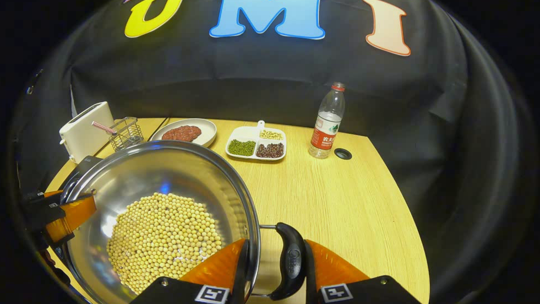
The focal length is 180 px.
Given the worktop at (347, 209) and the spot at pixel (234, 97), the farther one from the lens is the spot at pixel (234, 97).
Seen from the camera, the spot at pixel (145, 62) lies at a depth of 46.1 centimeters.
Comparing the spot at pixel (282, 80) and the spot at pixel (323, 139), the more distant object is the spot at pixel (282, 80).
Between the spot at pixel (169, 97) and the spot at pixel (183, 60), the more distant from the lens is the spot at pixel (169, 97).
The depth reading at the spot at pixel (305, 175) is 40.5 centimeters.
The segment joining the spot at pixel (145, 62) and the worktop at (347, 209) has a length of 83.1 centimeters.
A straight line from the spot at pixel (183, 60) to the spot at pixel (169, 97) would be 16.8 centimeters long.
